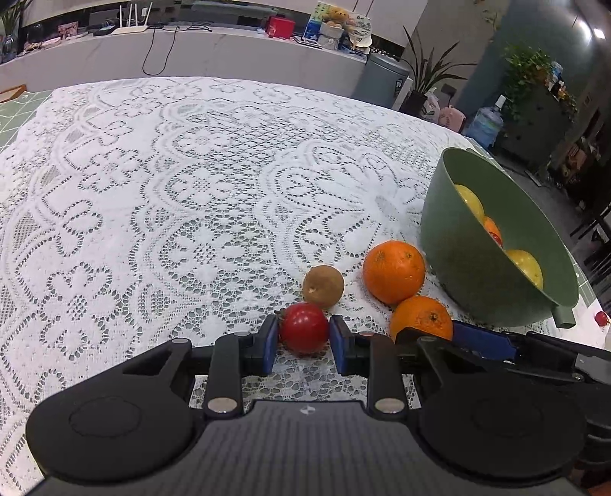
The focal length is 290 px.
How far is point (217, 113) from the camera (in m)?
0.31
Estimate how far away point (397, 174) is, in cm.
33.8
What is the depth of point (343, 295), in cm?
19.9
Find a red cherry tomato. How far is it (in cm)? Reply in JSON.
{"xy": [304, 327], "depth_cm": 14.1}
